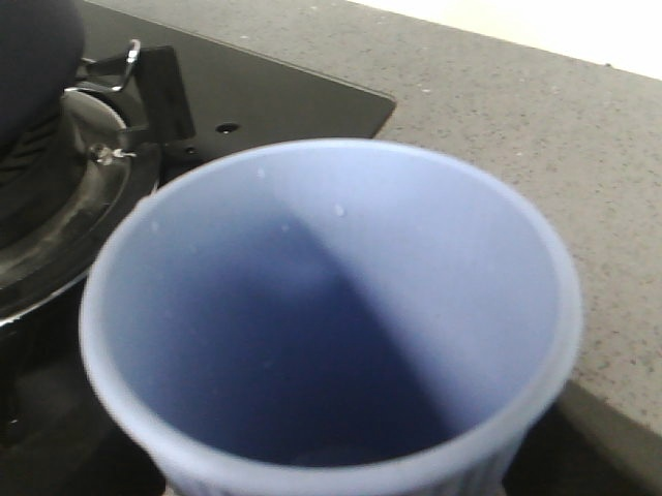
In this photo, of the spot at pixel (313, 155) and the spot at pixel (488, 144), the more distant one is the spot at pixel (488, 144).
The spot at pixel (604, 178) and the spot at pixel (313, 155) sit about 21.4 cm from each other.
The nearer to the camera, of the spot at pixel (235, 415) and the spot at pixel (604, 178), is the spot at pixel (235, 415).
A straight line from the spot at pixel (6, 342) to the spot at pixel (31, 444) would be 14.8 cm long.
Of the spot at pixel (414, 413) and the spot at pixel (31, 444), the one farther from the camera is the spot at pixel (414, 413).
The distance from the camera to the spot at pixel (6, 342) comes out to 19.6 cm.
